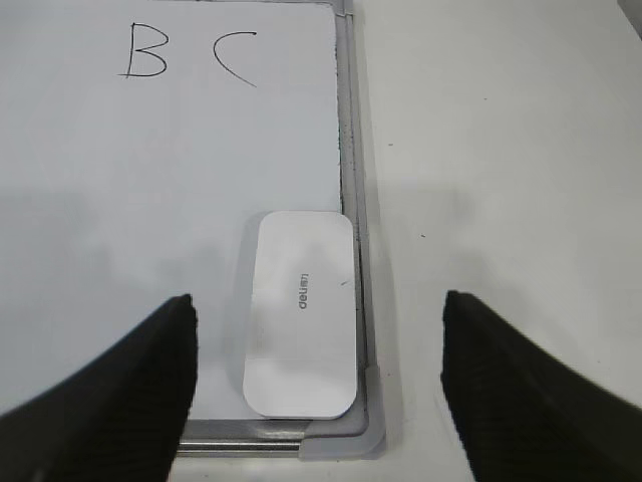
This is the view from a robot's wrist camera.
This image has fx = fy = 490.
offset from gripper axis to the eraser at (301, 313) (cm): 0.8 to the left; 9.2 down
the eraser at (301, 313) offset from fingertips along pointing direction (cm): 13.7
